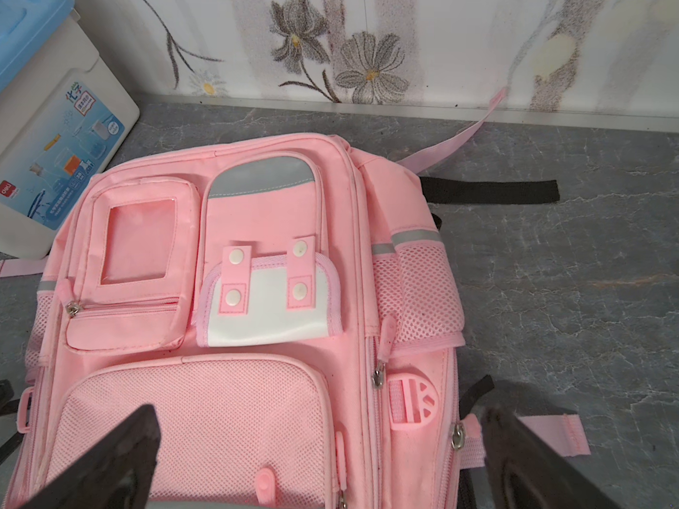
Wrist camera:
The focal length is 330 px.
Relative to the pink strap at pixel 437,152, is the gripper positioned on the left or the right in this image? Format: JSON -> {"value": "left"}
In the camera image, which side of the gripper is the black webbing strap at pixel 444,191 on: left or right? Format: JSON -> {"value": "right"}
